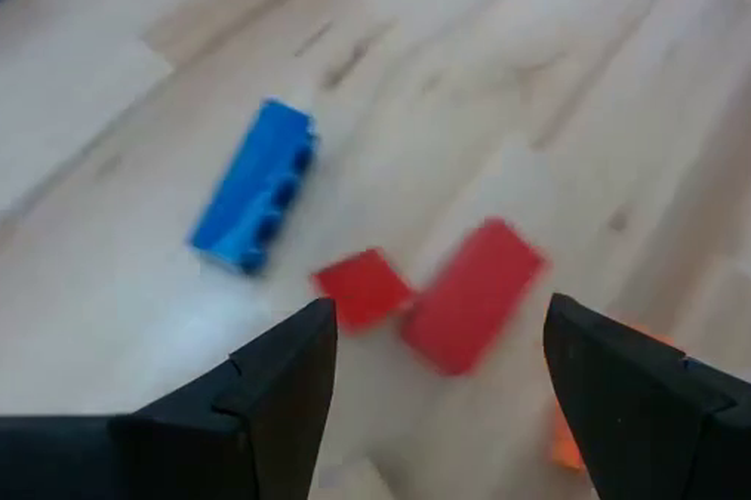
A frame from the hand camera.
Viewing this image upside down (turned, not mirrored), which side of the smooth red block at pixel (470, 301) is the blue studded block at pixel (259, 187) on, left or right? Answer: right
If this image were shown on a transparent display and viewed from its back, is the smooth red block at pixel (470, 301) to the left or right of the blue studded block at pixel (259, 187)? Answer: left
